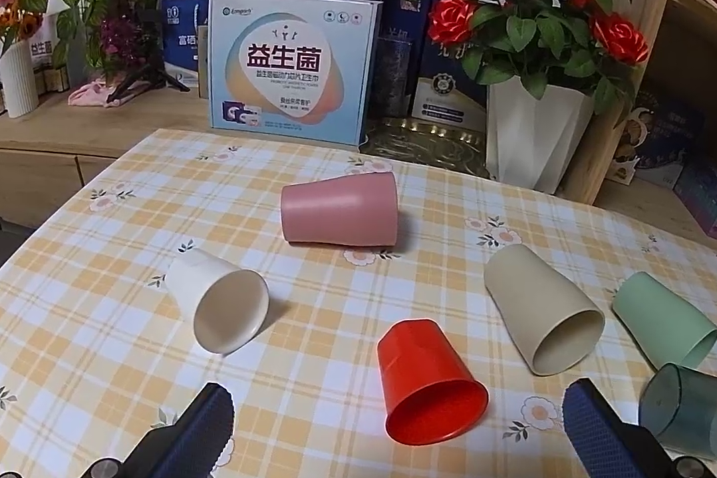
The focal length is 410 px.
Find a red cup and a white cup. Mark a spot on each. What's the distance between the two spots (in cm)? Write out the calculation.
Red cup: pixel (433, 399), depth: about 27.6 cm
White cup: pixel (223, 299), depth: about 26.8 cm
Offset in the image plane: about 16.2 cm
Depth offset = 27.6 - 26.8 = 0.8 cm
Total distance = sqrt(offset in the image plane^2 + depth offset^2) = sqrt(16.2^2 + 0.8^2) = 16.2 cm
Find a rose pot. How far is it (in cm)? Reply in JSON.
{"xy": [533, 137], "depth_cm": 53.1}
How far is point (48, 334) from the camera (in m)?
0.25
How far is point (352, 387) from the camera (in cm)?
28.3
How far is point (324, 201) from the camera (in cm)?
36.0
